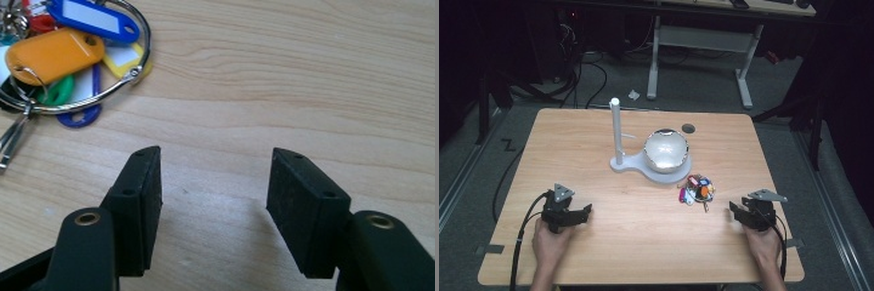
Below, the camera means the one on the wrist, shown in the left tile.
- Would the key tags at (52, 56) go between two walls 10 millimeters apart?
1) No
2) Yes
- 1) No
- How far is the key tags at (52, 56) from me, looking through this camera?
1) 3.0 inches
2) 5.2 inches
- 2) 5.2 inches
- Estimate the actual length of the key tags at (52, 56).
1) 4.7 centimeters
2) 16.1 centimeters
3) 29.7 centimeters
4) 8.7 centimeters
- 1) 4.7 centimeters
